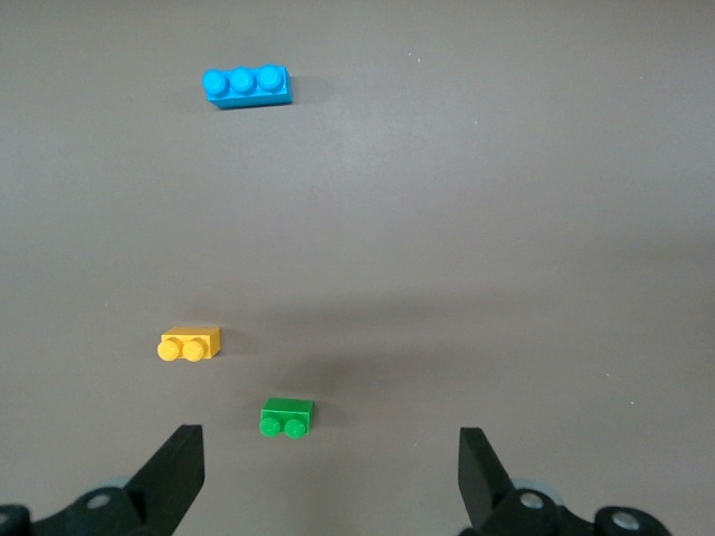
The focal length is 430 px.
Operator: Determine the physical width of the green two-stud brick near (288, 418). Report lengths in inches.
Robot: Approx. 2.5in
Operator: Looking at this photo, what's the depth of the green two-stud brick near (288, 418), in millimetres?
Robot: Approx. 554mm
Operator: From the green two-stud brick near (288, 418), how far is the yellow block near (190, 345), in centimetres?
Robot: Approx. 15.4cm
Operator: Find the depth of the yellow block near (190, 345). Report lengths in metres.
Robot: Approx. 0.536m
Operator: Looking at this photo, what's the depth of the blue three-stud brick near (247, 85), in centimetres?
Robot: Approx. 48.9cm
